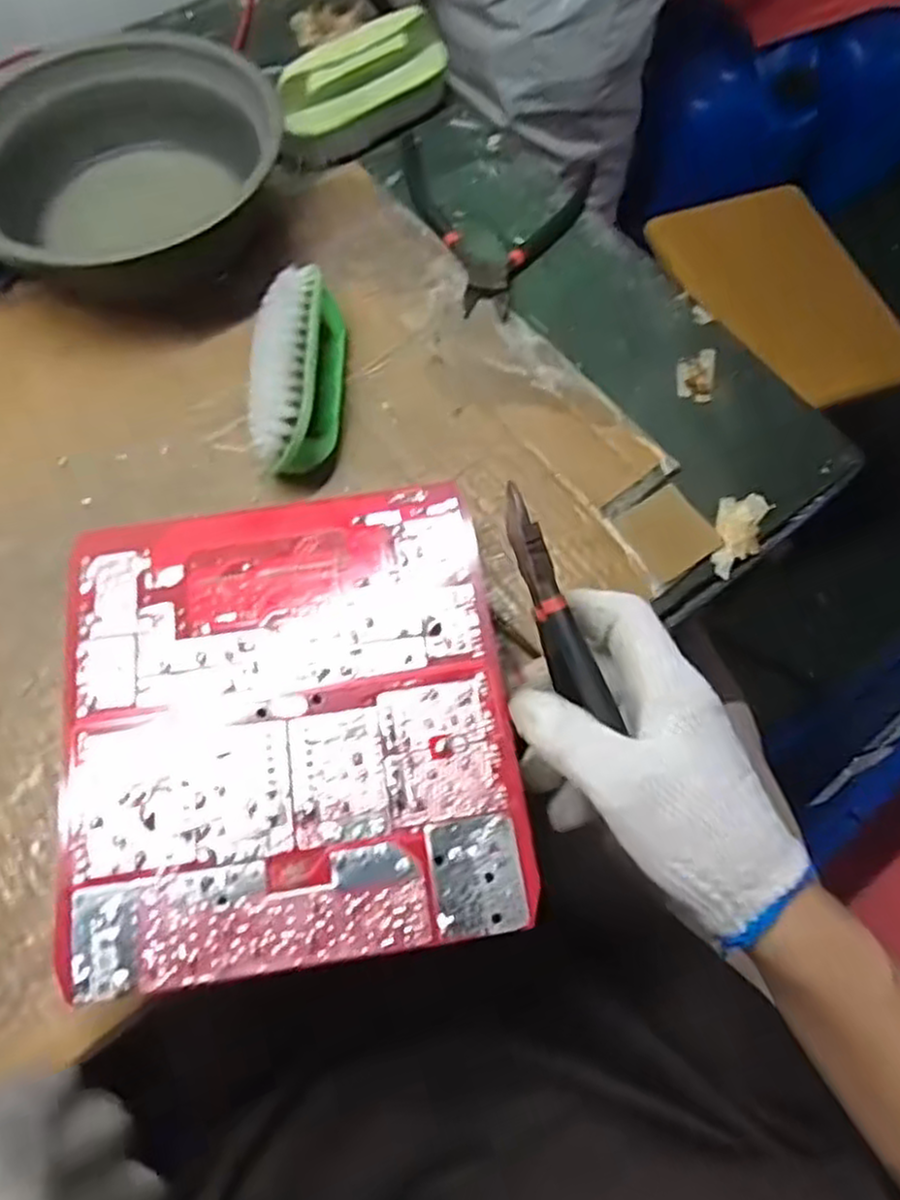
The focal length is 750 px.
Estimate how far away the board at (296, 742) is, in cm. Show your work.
Edge pixels: (296, 502), (296, 970)
Physical span parallel to the image plane ~ 20.1 cm
Span in pixels = 970 - 502 = 468 px
Depth = focal length * physical span / span in pixels = 750 * 20.1 / 468 = 32.2 cm
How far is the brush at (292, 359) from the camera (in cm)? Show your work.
Edge pixels: (304, 266), (292, 479)
Physical span parallel to the image plane ~ 11.8 cm
Span in pixels = sqrt((304 - 292)**2 + (479 - 266)**2) = 213 px
Depth = focal length * physical span / span in pixels = 750 * 11.8 / 213 = 41.5 cm
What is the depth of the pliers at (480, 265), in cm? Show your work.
Edge pixels: (401, 172), (594, 172)
Physical span parallel to the image plane ~ 12.2 cm
Span in pixels = 594 - 401 = 193 px
Depth = focal length * physical span / span in pixels = 750 * 12.2 / 193 = 47.4 cm
